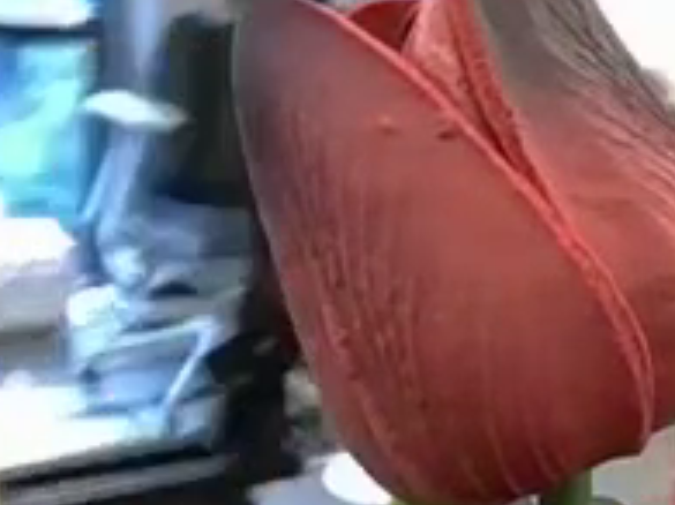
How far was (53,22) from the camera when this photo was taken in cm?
372.5

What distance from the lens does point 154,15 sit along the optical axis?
3.16m

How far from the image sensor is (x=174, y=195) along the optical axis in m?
2.95

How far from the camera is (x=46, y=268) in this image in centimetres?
355.7

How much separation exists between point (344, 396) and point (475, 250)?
19 mm

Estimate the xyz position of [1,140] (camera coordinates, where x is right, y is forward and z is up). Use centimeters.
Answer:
(-107.3, 380.9, 35.4)

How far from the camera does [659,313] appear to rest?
0.301 ft

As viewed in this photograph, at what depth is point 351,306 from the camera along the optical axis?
10.0 cm

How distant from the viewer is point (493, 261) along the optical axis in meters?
0.09

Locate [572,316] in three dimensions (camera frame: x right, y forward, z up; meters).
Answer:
(0.020, 0.091, -0.005)

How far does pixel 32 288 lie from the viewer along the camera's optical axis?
3.54 m

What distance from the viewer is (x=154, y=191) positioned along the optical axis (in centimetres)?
296.0

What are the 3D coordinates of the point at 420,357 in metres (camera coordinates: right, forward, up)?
(0.007, 0.096, -0.009)
